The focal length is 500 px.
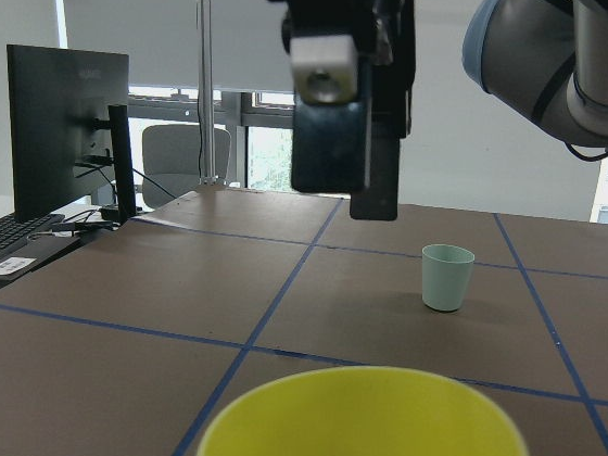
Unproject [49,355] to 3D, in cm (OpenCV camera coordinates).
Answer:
(-29.8, 15.0, 59.7)

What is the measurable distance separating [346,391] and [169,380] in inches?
17.41

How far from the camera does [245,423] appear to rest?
0.151m

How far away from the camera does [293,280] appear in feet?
2.739

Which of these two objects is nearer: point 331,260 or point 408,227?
point 331,260

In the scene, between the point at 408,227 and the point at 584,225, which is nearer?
the point at 408,227

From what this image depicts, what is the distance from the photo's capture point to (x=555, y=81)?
0.449m

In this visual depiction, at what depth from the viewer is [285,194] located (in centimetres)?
135.9

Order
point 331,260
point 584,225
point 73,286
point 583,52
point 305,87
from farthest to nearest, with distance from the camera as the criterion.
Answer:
1. point 584,225
2. point 331,260
3. point 73,286
4. point 583,52
5. point 305,87

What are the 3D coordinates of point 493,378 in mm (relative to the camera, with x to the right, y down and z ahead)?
(225, 178, 590)

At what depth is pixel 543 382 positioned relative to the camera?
0.587m

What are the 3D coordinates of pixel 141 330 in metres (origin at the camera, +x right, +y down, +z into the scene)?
(-0.212, 0.134, 0.663)

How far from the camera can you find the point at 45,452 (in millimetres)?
453

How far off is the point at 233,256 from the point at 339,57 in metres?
0.802

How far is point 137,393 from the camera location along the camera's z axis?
21.19 inches

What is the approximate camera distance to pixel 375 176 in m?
0.232

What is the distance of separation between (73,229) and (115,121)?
272mm

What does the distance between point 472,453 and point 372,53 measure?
0.123m

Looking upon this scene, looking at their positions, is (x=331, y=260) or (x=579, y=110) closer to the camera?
(x=579, y=110)

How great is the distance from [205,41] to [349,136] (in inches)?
50.92

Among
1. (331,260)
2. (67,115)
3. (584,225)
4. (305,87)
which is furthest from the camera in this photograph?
(584,225)

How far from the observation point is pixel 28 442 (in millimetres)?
464

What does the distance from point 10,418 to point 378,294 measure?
509mm
